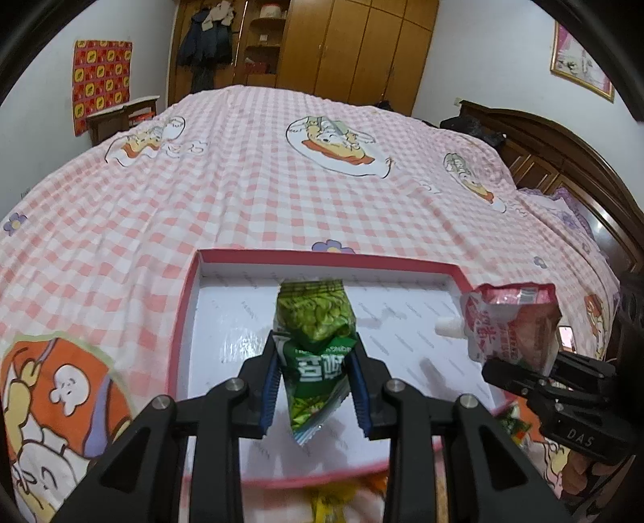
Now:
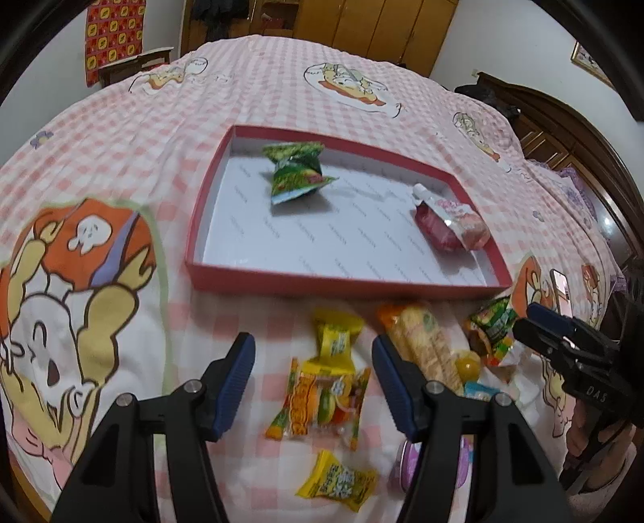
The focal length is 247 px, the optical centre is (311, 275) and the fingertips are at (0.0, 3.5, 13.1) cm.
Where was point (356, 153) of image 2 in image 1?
[347, 266]
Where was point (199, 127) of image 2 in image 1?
[165, 237]
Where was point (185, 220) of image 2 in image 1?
[159, 389]
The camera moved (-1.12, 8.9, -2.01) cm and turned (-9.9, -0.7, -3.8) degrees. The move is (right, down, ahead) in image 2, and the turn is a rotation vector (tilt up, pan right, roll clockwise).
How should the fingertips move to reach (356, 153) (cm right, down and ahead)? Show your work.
Match in image 1: (347, 266)
Lens distortion: too large to triangulate
Estimated depth ≈ 24.7 cm
Right of the camera ≈ 4.9 cm
Down from the camera ≈ -13.5 cm
Offset = (right, down, depth) − fingertips = (4.9, -13.5, 24.7) − (0.0, 3.5, 13.1) = (4.9, -17.0, 11.6) cm
Between the fingers? no
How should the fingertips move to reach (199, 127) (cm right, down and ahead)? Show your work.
Match in image 1: (165, 237)
Lens distortion: too large to triangulate
Estimated depth ≈ 23.3 cm
Right of the camera ≈ -13.4 cm
Down from the camera ≈ -17.6 cm
Offset = (right, down, depth) − fingertips = (-13.4, -17.6, 23.3) − (0.0, 3.5, 13.1) = (-13.4, -21.1, 10.2) cm
Between the fingers? no
